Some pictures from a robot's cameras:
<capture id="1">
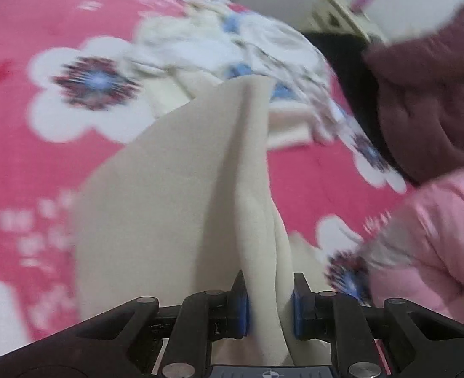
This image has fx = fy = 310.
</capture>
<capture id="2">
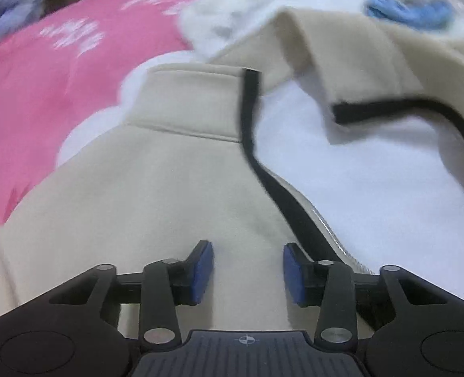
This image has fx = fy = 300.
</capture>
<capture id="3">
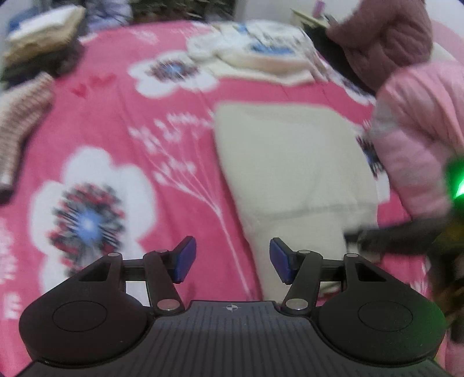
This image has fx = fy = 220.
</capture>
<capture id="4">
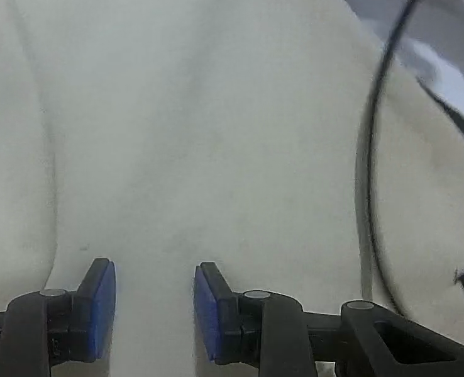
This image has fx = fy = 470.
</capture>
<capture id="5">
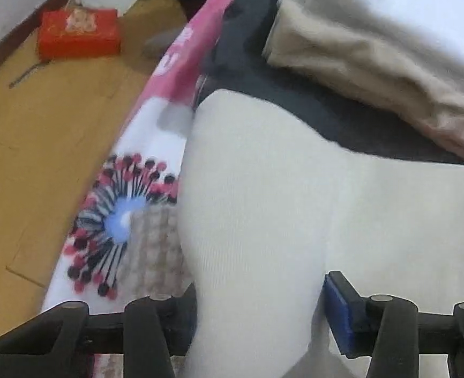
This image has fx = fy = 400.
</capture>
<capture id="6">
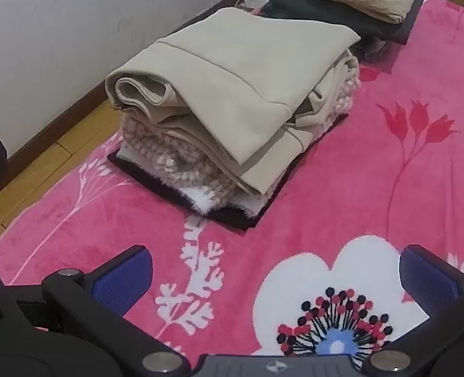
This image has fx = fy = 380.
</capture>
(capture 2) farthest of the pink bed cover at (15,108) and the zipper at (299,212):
pink bed cover
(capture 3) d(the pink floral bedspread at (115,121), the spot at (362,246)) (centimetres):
40.2
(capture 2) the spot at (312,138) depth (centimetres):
21.0
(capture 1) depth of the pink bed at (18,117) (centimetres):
31.8
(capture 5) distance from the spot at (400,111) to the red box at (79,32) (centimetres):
97.5
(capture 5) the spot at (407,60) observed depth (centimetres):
26.5
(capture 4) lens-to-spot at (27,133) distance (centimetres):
17.2
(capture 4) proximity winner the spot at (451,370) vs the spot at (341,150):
spot at (451,370)
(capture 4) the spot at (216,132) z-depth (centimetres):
18.8
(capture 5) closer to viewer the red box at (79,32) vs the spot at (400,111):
spot at (400,111)
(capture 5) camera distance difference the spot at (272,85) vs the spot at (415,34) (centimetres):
4.5
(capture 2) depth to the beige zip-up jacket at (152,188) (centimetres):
17.2
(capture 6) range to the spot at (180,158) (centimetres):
43.8
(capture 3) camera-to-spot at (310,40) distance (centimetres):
48.2
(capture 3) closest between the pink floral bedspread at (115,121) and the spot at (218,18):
pink floral bedspread at (115,121)
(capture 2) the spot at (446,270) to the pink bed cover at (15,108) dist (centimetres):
42.7
